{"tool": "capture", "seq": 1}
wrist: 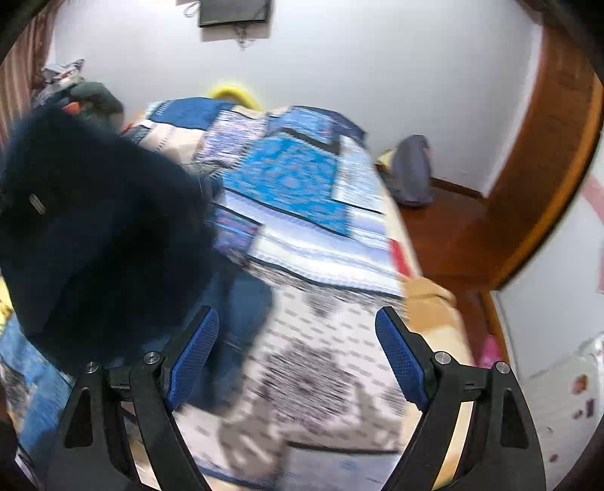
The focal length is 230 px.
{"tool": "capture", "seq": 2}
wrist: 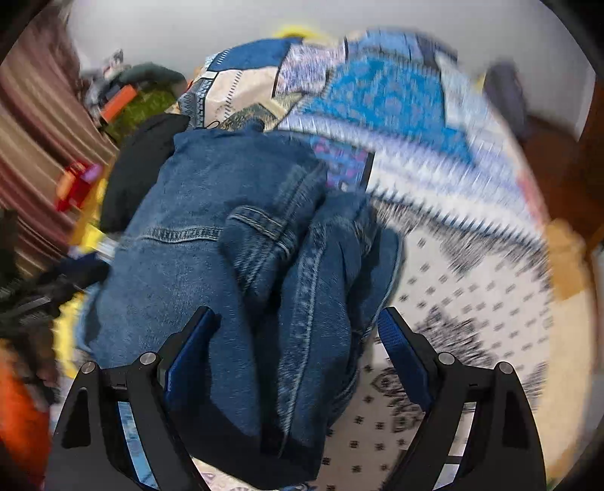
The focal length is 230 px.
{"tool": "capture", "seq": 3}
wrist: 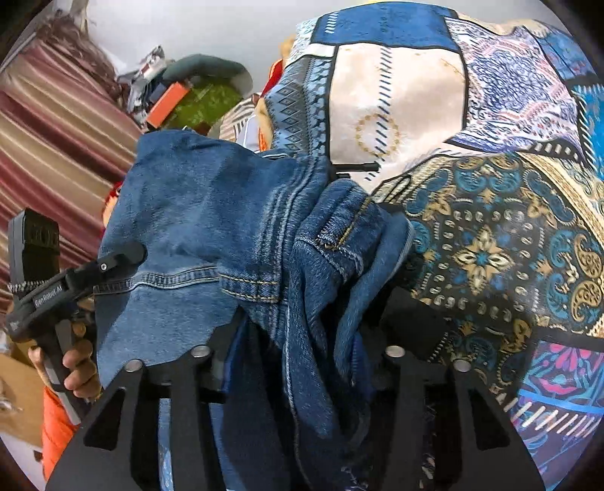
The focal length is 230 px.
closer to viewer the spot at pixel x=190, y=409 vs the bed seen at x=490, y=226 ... spot at pixel x=190, y=409
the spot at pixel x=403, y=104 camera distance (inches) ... 8
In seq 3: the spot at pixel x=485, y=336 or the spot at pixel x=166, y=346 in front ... spot at pixel x=485, y=336
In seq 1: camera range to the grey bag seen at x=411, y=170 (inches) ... 48
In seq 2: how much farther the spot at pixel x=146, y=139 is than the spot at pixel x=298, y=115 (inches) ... 4
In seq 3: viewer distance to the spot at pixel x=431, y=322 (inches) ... 4
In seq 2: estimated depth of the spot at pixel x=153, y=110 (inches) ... 46
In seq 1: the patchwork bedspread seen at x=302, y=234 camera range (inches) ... 14
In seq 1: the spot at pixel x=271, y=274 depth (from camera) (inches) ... 11
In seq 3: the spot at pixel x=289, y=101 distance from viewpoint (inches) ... 10
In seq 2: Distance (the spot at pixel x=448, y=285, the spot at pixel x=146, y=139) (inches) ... 21
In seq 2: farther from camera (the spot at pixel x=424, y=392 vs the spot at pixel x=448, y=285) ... spot at pixel x=448, y=285
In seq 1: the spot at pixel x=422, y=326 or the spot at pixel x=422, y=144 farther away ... spot at pixel x=422, y=144
